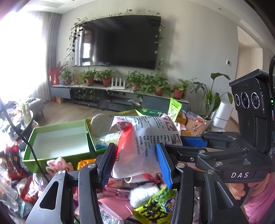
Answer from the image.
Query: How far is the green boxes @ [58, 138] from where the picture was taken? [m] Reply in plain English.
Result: About 0.38 m.
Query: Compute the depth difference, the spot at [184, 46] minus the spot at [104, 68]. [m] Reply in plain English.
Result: That's about -0.37 m.
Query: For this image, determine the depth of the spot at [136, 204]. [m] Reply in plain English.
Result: Somewhere near 0.18 m.
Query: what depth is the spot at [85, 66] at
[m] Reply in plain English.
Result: 1.66 m from the camera.
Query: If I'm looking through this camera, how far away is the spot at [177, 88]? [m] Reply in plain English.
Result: Somewhere near 1.38 m.
